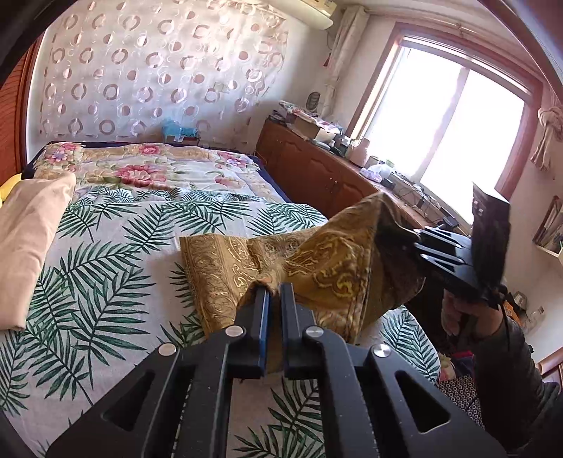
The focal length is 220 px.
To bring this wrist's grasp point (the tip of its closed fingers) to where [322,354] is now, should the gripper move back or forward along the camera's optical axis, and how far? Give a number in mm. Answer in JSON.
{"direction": "back", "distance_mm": 66}

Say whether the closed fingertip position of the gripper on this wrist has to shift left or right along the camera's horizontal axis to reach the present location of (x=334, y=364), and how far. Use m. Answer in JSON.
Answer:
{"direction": "right", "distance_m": 0.019}

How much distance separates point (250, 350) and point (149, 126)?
2.009 meters

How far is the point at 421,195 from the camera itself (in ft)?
4.173

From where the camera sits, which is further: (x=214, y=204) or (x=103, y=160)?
(x=103, y=160)

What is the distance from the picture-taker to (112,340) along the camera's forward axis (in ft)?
0.460

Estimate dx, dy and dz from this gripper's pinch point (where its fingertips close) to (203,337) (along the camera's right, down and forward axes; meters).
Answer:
(-0.071, 0.064, 0.058)

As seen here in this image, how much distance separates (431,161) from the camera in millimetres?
1293

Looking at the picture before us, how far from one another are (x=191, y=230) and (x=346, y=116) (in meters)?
2.001

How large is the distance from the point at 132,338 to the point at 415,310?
3.292 ft

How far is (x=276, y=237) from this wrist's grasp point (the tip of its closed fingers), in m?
0.208

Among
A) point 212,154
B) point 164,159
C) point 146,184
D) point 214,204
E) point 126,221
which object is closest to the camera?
point 126,221

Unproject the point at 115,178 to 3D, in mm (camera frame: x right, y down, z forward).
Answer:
(-686, -249, 721)

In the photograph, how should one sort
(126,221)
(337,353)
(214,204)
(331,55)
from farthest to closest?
(331,55) → (214,204) → (126,221) → (337,353)

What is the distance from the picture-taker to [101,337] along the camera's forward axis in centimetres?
13.6

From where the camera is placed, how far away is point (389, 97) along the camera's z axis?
1.465m

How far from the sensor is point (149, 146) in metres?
1.039

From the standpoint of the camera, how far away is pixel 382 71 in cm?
135.7

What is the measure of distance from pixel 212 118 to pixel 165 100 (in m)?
0.485

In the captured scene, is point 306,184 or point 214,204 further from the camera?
point 306,184

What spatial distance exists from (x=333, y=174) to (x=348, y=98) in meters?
0.942

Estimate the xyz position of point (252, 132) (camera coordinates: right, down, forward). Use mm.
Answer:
(-241, -1064, 2033)

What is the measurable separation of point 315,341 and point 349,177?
57.84 inches

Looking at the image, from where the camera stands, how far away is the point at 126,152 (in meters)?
0.919

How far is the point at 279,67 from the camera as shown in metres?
1.649

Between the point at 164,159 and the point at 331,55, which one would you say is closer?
the point at 164,159

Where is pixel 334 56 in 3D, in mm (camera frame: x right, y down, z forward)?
(586, -1797, 1549)
